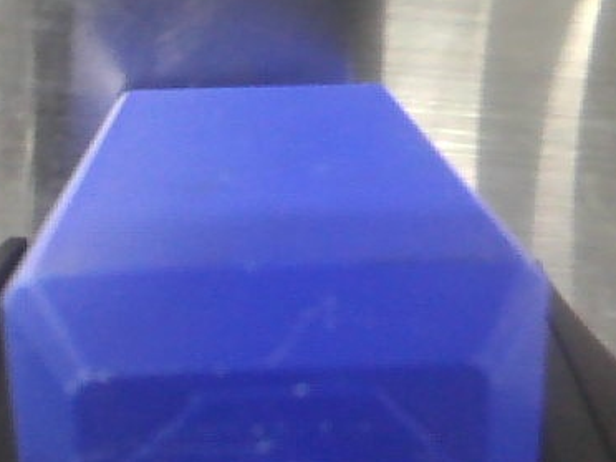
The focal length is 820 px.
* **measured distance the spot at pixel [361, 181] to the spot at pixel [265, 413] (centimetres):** 3
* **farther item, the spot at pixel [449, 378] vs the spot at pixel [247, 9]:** spot at pixel [247, 9]
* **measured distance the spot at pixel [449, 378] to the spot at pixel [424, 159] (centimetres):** 3
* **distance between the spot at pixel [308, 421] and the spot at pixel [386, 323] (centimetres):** 1
